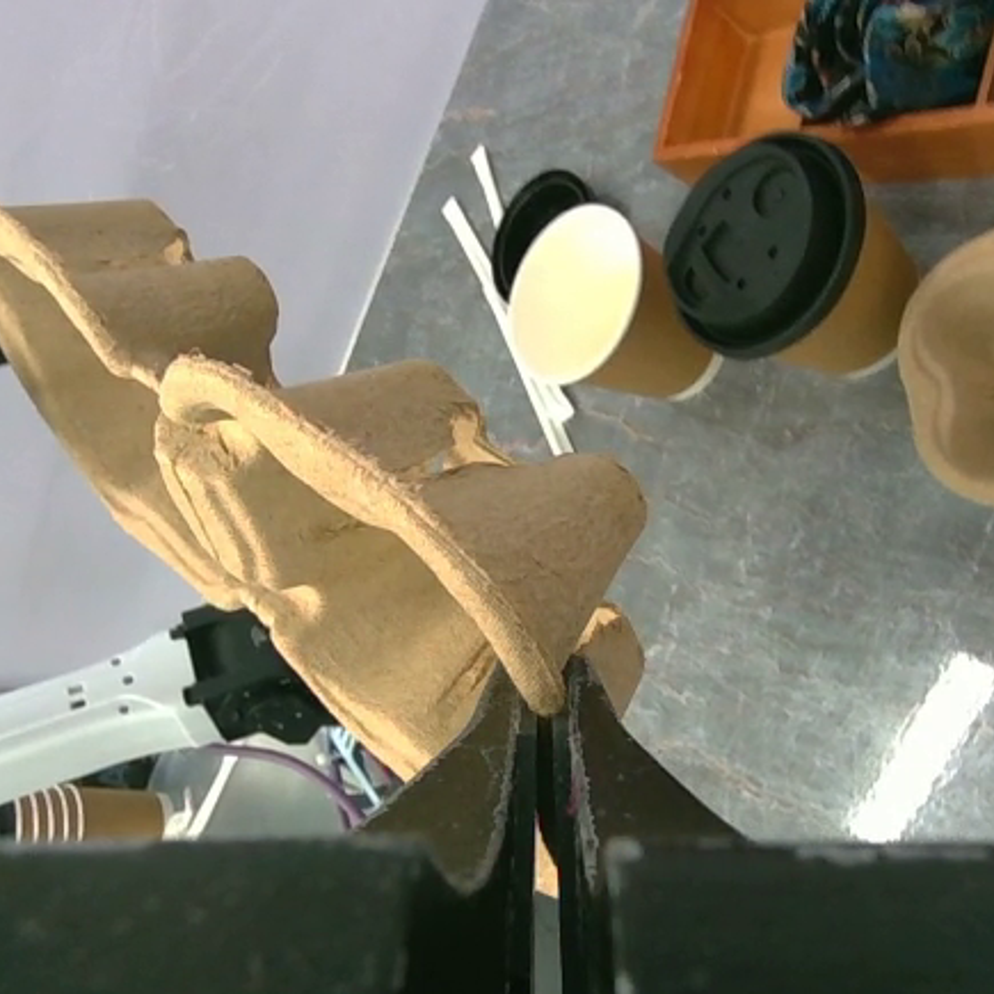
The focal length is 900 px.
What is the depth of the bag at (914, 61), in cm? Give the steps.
True size ≈ 7.8 cm
Edge pixels: (789, 61), (983, 61)
Size in pixels = 983 - 789 = 194 px
Depth = focal length · true size / size in pixels = 900 · 7.8 / 194 = 36.2 cm
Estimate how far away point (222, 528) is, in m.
0.184
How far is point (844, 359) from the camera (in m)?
0.393
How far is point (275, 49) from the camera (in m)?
0.687
